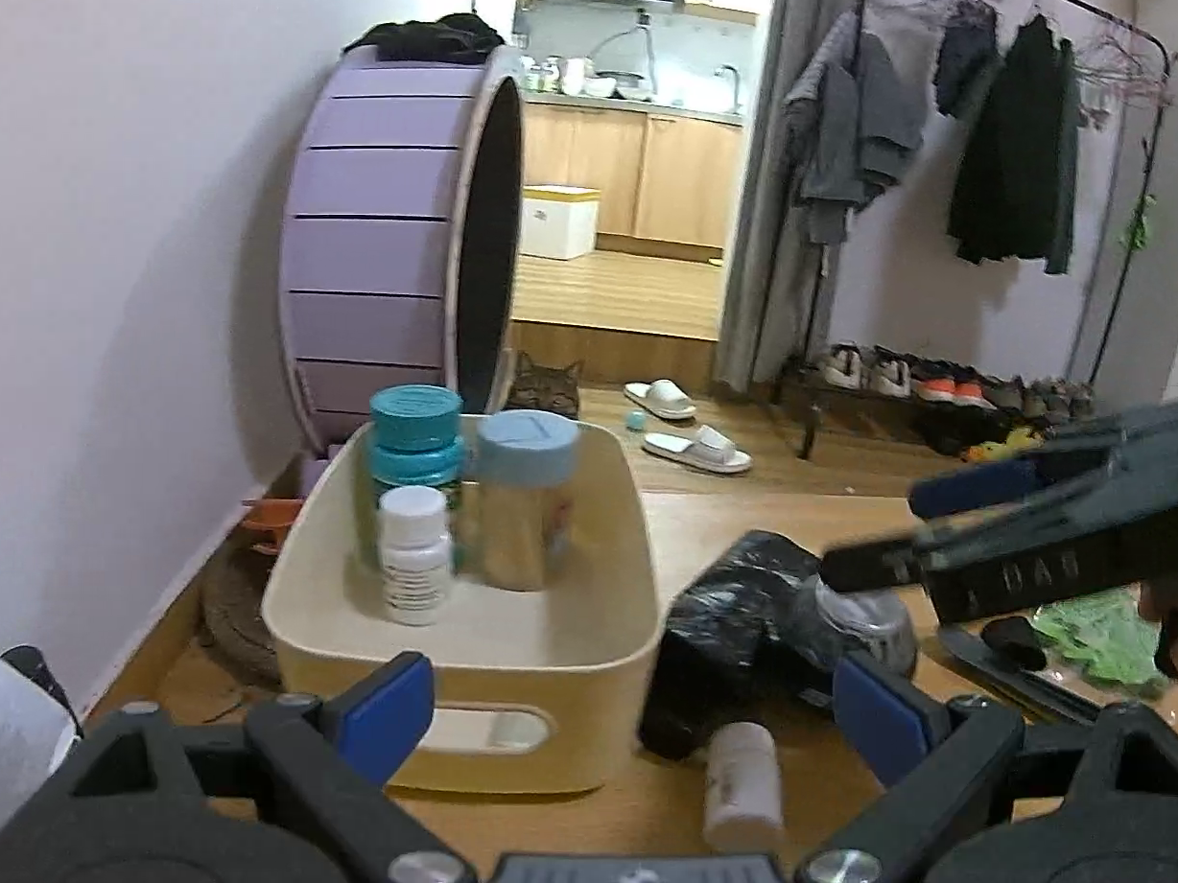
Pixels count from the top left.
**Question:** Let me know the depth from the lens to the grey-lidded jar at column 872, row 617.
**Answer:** 0.283 m.

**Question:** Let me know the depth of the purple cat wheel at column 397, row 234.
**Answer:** 0.944 m.

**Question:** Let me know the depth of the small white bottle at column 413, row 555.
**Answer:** 0.306 m.

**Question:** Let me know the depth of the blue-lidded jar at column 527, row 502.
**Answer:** 0.336 m.

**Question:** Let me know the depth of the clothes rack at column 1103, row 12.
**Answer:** 1.431 m.

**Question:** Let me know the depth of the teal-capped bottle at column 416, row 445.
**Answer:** 0.322 m.

